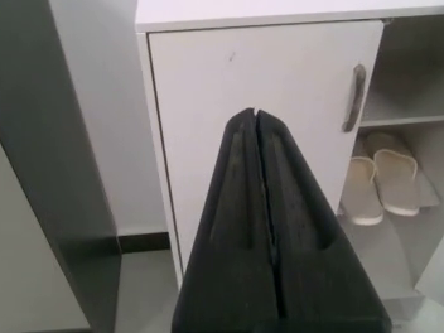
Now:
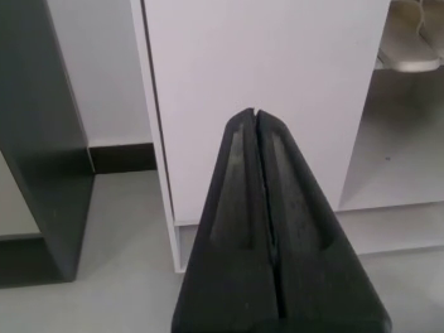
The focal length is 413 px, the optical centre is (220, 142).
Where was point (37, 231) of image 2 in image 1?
[87, 324]
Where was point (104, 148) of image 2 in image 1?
[129, 236]
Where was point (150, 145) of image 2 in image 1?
[167, 231]
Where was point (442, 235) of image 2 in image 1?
[395, 317]
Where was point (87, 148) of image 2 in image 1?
[116, 236]
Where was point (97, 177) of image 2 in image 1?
[124, 256]
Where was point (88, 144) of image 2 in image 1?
[117, 233]
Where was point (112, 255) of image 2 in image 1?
[139, 328]
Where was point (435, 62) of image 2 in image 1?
[380, 217]
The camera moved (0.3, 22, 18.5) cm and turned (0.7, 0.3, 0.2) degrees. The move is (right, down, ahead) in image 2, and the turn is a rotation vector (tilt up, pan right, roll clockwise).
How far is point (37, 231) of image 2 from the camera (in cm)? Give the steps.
In image 1: (87, 324)
Lens distortion: small
With the camera's turn undone = (87, 324) rotated by (-0.7, -0.3, -0.2) degrees = (85, 331)
Shift in y = 331 - 231 = 100 px
Pixels from centre = 331 - 142 = 189 px
Depth = (focal length * move down - pixels from centre * move ahead) / shift = (413 * 22 - 189 * 18.5) / 100 = (9086 - 3496.5) / 100 = 5589.5 / 100 = 55.9 cm
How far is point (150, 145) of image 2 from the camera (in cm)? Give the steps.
In image 1: (167, 231)
Lens distortion: small
With the camera's turn undone = (167, 231) rotated by (-0.7, -0.3, -0.2) degrees = (165, 237)
Shift in y = 237 - 145 = 92 px
Pixels from centre = 237 - 142 = 95 px
Depth = (focal length * move down - pixels from centre * move ahead) / shift = (413 * 22 - 95 * 18.5) / 92 = (9086 - 1757.5) / 92 = 7328.5 / 92 = 79.7 cm
